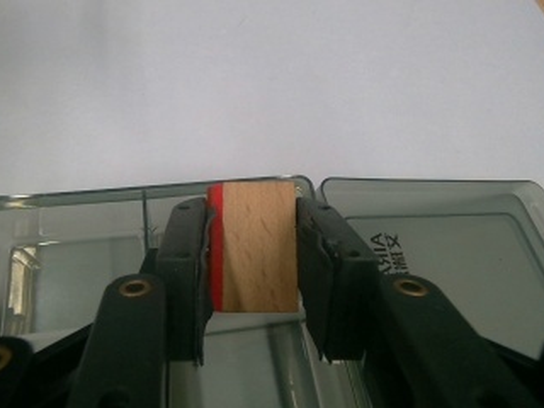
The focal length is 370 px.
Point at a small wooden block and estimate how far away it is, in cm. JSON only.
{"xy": [252, 235], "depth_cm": 8.4}
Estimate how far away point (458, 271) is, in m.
0.17
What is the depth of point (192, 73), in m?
0.22
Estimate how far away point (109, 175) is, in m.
0.19
